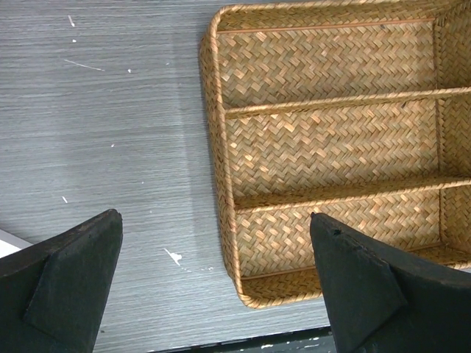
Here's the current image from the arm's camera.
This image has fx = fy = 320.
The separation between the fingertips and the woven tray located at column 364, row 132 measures 25.2 centimetres.
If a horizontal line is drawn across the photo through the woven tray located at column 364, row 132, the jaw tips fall below it.
